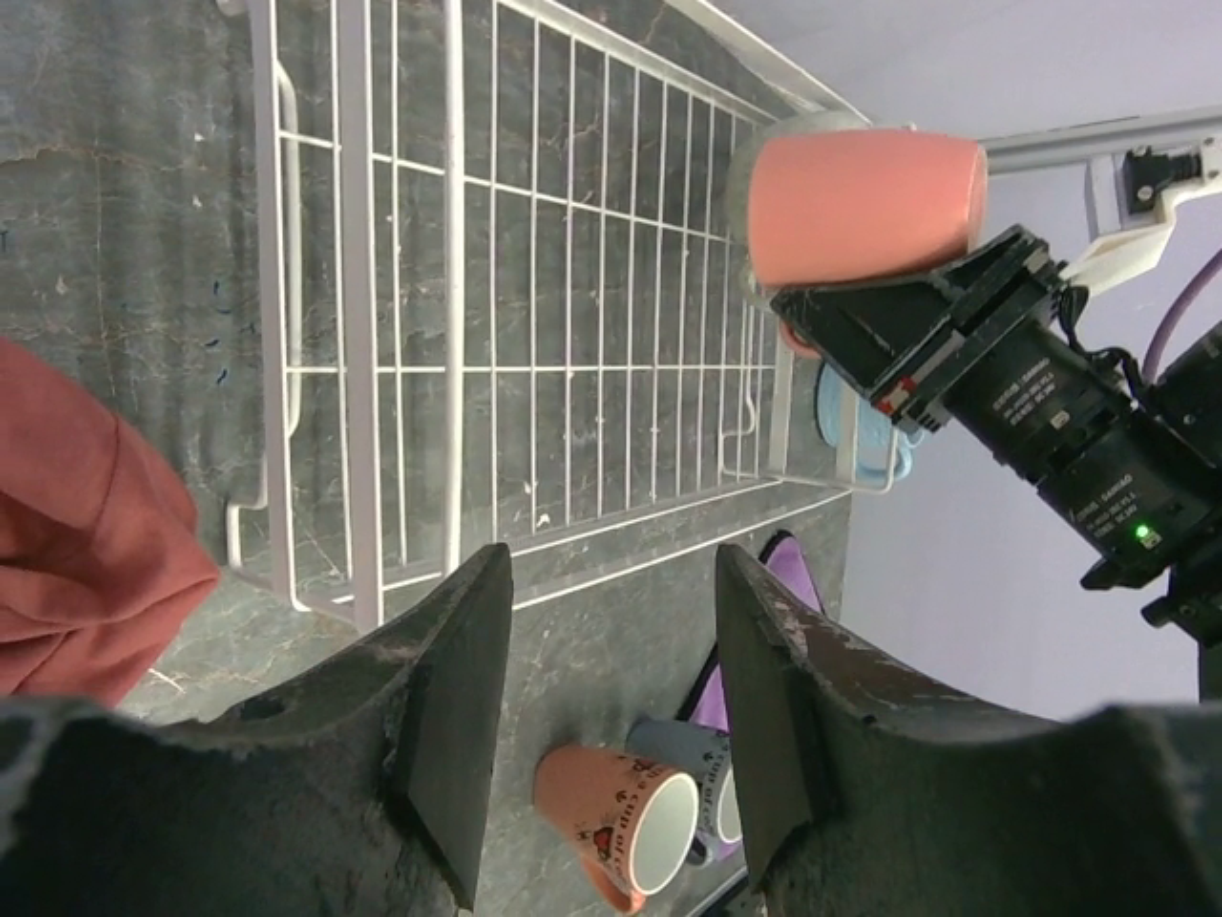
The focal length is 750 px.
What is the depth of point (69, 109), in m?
0.25
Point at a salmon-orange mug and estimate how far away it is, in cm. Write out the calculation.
Position in the image: (625, 810)
Edge pixels: (580, 747), (673, 873)
Span in the image = sqrt((673 - 580)**2 + (873 - 747)**2) = 157 px
Actual span ~ 9.1 cm
Distance from the camera = focal length * actual span / span in the image = 750 * 9.1 / 157 = 43.5 cm
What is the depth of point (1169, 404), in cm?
28.8
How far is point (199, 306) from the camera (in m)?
0.29
